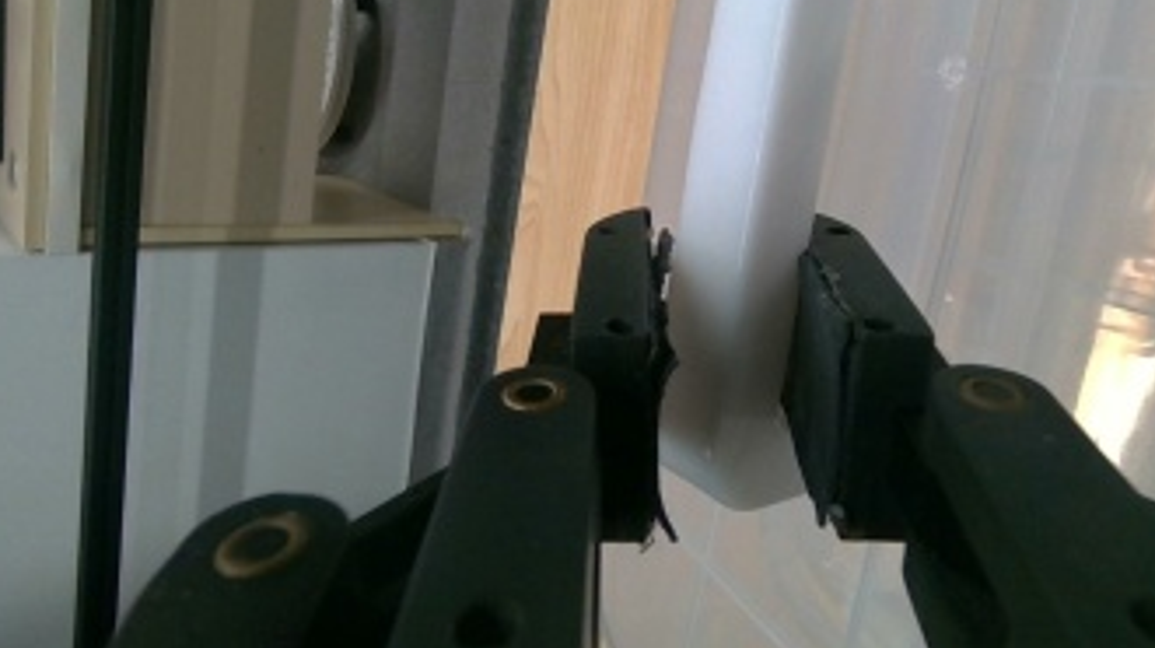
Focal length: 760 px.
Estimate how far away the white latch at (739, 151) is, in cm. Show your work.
Physical size ≈ 1.7 cm
Edge pixels: (691, 145), (819, 162)
Apparent size = √((819 − 691)² + (162 − 145)²) = 129 px
Depth = focal length × physical size / apparent size = 760 × 1.7 / 129 = 10.0 cm
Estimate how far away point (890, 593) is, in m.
0.339
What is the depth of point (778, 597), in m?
0.380
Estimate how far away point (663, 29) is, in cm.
43.3
